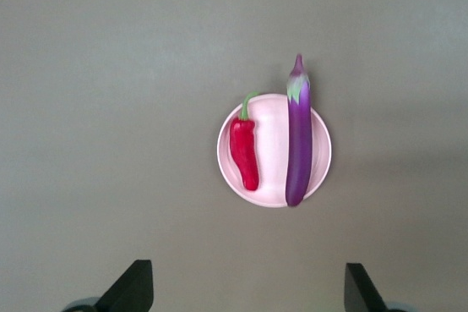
Vertical direction of the eggplant from the pink plate @ (268, 108) in the frame: down
Toward the chili pepper @ (242, 129), the pink plate @ (268, 108) needs a camera-frame move of 4.3 cm left, 3.9 cm down and 2.7 cm back.
